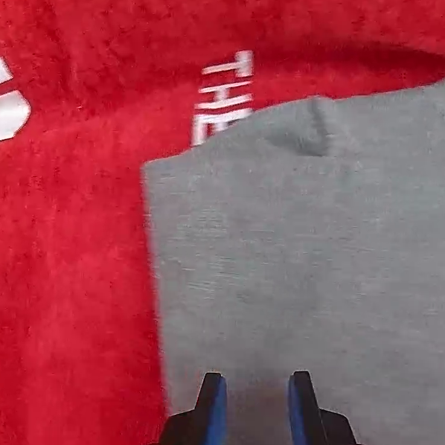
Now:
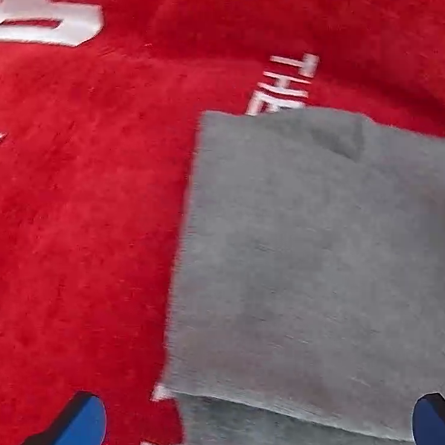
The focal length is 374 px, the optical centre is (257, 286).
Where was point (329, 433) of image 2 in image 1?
out of view
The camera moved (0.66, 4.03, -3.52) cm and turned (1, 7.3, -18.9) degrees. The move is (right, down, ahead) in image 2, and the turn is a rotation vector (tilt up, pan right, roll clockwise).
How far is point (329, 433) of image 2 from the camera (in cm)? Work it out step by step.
Same point in image 1: out of view, so can't triangulate
Depth ≈ 16.9 cm
